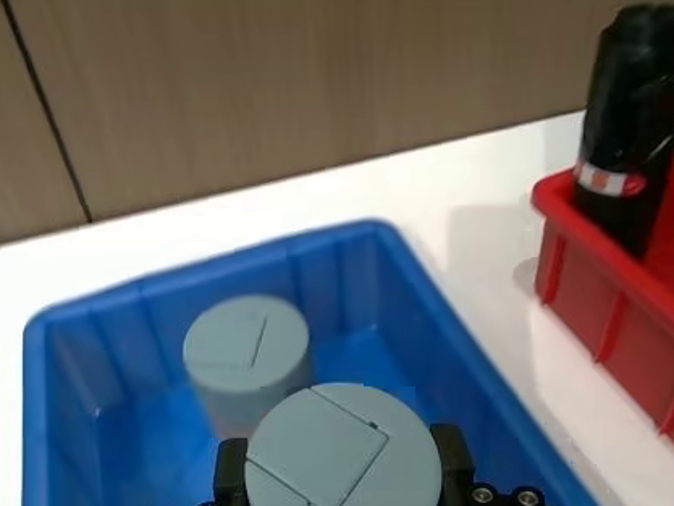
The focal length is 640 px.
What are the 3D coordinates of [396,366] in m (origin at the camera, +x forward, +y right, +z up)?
(0.332, 0.031, -0.059)

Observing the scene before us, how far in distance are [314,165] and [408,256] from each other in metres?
0.21

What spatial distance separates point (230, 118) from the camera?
441 mm

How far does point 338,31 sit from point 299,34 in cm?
2.7

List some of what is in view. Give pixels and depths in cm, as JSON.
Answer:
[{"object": "cotton swabs", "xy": [337, 477], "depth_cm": 16.3}]

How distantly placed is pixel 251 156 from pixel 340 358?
188 mm

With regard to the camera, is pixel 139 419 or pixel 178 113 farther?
pixel 178 113

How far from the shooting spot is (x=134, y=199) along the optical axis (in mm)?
454

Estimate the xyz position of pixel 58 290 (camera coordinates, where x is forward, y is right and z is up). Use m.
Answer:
(0.400, -0.178, -0.024)

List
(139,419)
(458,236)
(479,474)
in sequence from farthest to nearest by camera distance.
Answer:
(458,236) → (139,419) → (479,474)

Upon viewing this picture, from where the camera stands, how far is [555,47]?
0.49 metres

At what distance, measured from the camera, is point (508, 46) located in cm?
47.8

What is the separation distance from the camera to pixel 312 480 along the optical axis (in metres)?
0.16

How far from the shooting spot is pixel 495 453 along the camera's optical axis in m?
0.24

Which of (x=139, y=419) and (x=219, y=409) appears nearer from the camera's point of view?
(x=219, y=409)

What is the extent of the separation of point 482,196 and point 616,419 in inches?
7.55

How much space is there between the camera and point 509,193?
457 mm

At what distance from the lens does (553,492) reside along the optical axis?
0.677 feet
